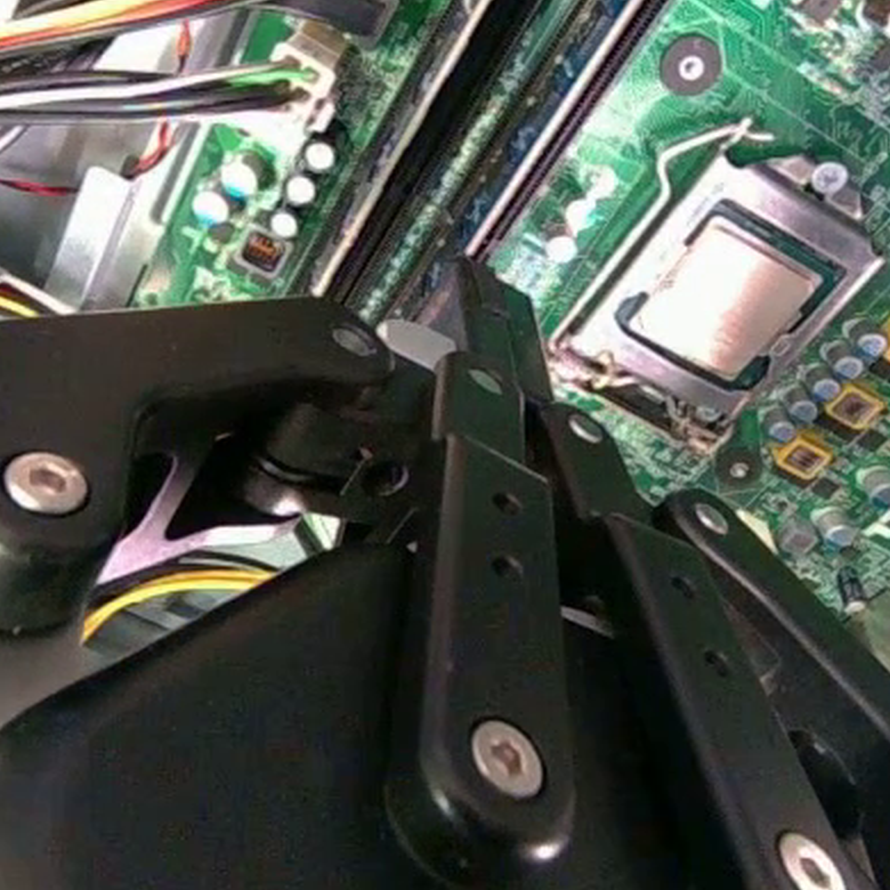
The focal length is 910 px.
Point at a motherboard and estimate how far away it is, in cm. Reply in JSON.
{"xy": [795, 138], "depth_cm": 18.7}
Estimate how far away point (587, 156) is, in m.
0.192
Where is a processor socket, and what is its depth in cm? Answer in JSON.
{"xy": [715, 302], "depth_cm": 20.3}
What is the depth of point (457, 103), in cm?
18.6
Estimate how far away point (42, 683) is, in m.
0.070
